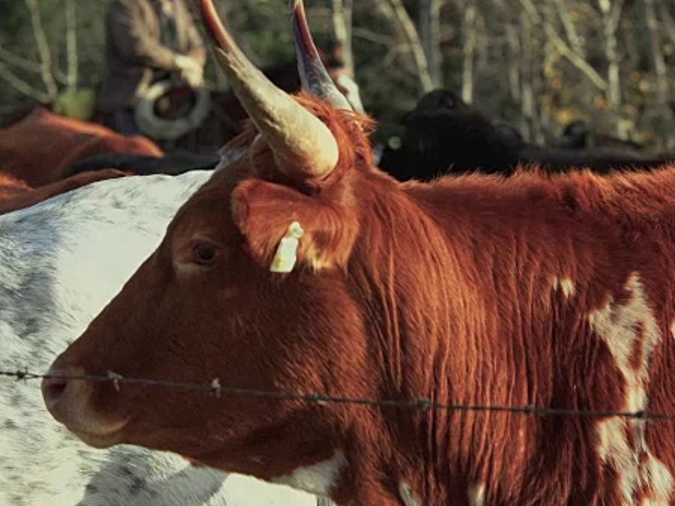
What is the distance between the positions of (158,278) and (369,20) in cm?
1889

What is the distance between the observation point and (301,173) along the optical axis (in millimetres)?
2900

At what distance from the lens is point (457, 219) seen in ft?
10.3

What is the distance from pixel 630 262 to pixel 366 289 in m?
0.55

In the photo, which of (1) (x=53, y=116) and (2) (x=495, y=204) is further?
(1) (x=53, y=116)

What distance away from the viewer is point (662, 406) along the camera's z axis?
2952 mm

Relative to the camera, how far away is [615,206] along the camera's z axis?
319 cm

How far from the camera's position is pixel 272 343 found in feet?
9.75

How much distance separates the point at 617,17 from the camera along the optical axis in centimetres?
1638

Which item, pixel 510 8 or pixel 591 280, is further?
pixel 510 8

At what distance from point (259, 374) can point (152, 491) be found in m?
1.01

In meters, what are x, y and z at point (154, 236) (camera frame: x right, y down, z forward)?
(-0.50, -0.04, 4.13)

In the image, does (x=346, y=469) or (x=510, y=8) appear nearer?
(x=346, y=469)

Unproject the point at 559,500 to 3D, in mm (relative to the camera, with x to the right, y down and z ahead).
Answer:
(431, 481, 2960)

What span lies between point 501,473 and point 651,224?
602mm

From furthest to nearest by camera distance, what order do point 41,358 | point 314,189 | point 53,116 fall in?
1. point 53,116
2. point 41,358
3. point 314,189

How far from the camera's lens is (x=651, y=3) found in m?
16.5

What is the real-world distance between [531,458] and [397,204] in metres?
0.57

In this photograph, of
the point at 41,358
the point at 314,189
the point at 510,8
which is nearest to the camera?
the point at 314,189

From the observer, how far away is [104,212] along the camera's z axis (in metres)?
4.18

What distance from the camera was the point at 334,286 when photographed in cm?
296

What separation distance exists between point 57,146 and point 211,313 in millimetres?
6584

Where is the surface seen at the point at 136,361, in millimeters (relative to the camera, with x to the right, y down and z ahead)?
(-402, 216, 3042)
